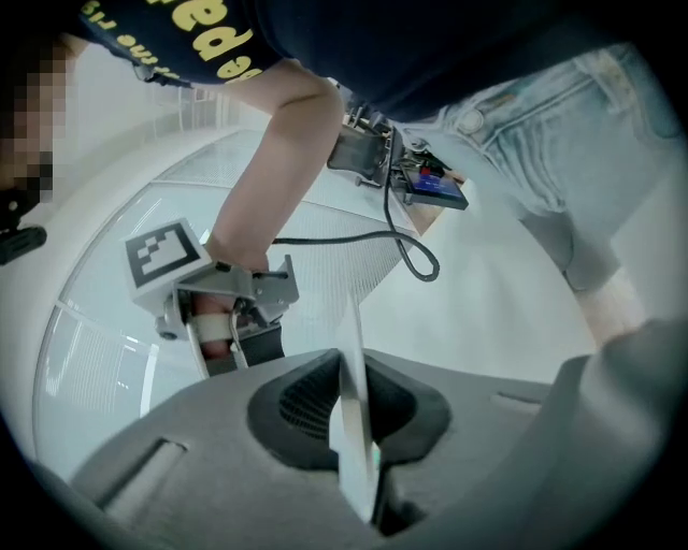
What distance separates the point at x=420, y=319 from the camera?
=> 36.8 centimetres
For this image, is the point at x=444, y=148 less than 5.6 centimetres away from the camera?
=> no
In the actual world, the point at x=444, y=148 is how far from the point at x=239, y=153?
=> 224.7 centimetres
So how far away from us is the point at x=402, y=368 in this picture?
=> 7.3 centimetres
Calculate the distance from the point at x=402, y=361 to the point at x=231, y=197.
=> 19.7 centimetres
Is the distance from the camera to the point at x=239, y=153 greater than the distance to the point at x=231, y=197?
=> yes
